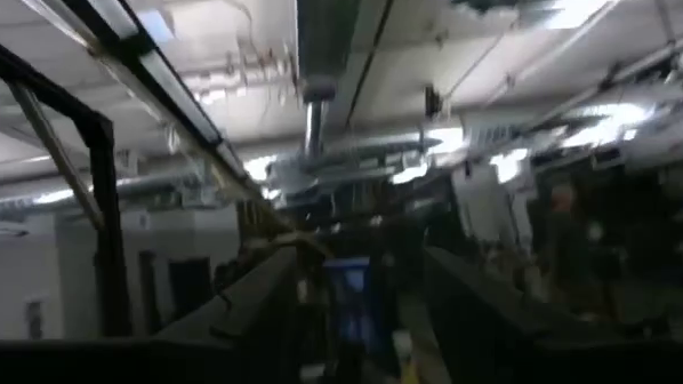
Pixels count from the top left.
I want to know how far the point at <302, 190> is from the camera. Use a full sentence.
In camera coordinates, the point at <302, 190> has a depth of 4756 mm.
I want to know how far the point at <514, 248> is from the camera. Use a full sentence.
In camera coordinates, the point at <514, 248> has a depth of 4338 mm.
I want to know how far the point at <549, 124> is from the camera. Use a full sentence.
In camera coordinates, the point at <549, 124> has a depth of 4628 mm.
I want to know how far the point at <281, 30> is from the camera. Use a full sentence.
In camera coordinates, the point at <281, 30> has a depth of 2705 mm.
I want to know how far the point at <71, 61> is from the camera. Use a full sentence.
In camera coordinates, the point at <71, 61> has a depth of 2362 mm.
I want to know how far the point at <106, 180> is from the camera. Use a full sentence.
In camera coordinates, the point at <106, 180> has a depth of 705 mm.
